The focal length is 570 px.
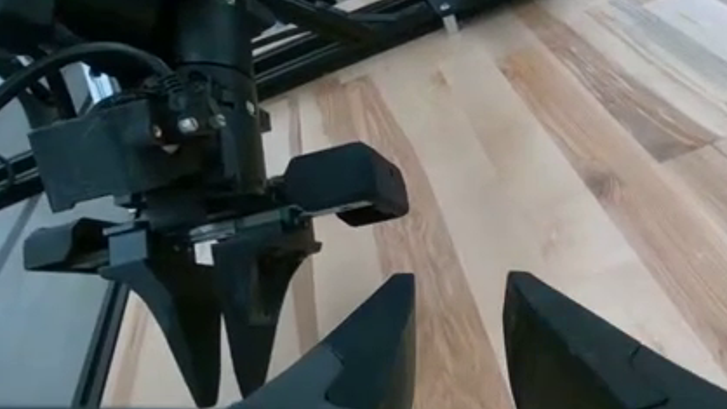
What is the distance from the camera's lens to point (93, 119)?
0.216 m

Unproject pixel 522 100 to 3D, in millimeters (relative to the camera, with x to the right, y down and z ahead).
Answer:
(123, -80, 427)

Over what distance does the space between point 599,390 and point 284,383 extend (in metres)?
0.036

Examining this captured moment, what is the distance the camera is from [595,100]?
0.393m

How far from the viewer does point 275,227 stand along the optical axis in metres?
0.257

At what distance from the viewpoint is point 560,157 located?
1.195 feet

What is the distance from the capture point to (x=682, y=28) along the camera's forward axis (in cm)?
41.9

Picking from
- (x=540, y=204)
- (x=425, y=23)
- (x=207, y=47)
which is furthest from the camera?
(x=425, y=23)

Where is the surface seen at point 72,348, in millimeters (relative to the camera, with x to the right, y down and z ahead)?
(-204, 102, 416)

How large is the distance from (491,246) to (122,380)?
9.60 inches

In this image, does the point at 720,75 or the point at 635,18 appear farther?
the point at 635,18

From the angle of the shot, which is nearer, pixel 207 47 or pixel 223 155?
pixel 223 155

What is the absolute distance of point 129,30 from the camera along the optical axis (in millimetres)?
261

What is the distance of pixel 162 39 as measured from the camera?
0.280 m

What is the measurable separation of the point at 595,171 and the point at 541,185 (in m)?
0.034

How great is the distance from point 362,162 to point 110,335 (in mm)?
265

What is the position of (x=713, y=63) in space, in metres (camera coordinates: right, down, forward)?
(0.245, -0.099, 0.375)

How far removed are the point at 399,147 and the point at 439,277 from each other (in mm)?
146

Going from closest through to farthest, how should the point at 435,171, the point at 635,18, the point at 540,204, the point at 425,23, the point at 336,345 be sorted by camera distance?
the point at 336,345, the point at 540,204, the point at 435,171, the point at 635,18, the point at 425,23

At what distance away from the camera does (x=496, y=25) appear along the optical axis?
21.02 inches

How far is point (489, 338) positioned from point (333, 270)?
120 mm

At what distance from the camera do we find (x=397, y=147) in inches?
17.49

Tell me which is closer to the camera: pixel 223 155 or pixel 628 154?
pixel 223 155
